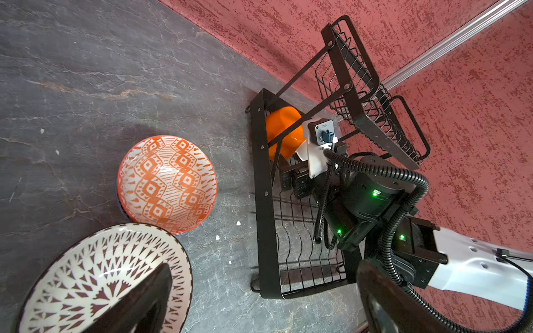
Tell me if the fingertips are on the left or right side of the red-orange patterned bowl at (167, 184) as seen in the image.

right

Compared with the black-patterned bowl at (86, 277), is the red-orange patterned bowl at (167, 184) on the right or the left in the picture?

right

which vertical way in the frame should the gripper move to line up with the black-patterned bowl at (86, 277)?

down

From where the camera sits, is the black-patterned bowl at (86, 277) closer or farther than the red-orange patterned bowl at (167, 184)?

closer

